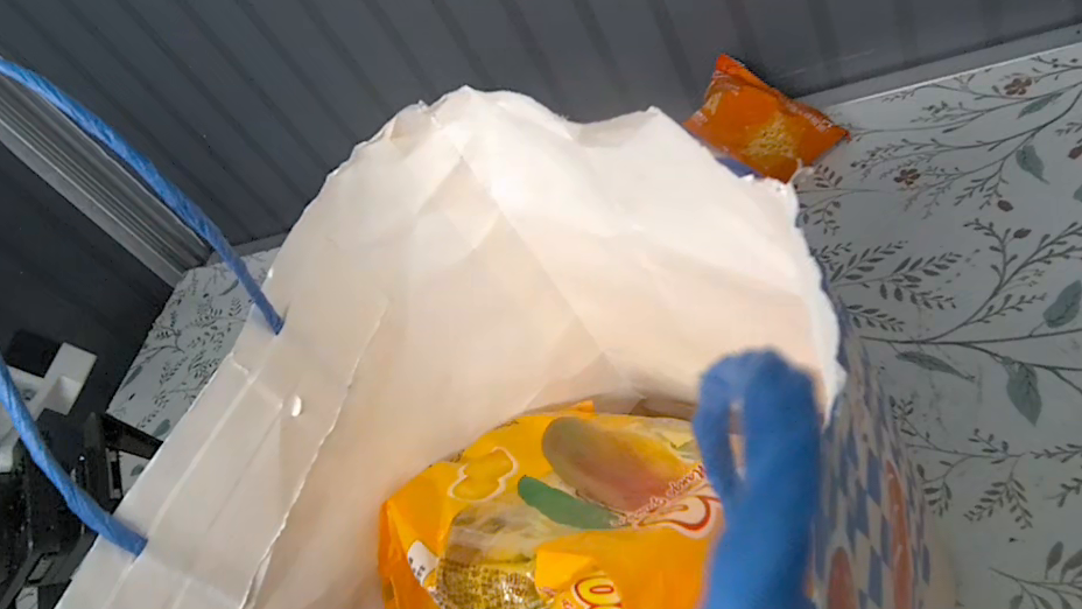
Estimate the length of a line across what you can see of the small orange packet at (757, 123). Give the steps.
Actual size ≈ 9.4 cm
Edges: (706, 92), (816, 160)
Size in the image = √((816 − 706)² + (160 − 92)²) = 129 px
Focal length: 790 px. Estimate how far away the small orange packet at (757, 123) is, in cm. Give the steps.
Distance = focal length × actual size / size in the image = 790 × 9.4 / 129 = 57.6 cm
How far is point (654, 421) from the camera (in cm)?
32.2
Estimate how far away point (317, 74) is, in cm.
72.6
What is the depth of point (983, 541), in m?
0.378
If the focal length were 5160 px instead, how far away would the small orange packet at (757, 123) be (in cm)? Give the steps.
Distance = focal length × actual size / size in the image = 5160 × 9.4 / 129 = 376.0 cm
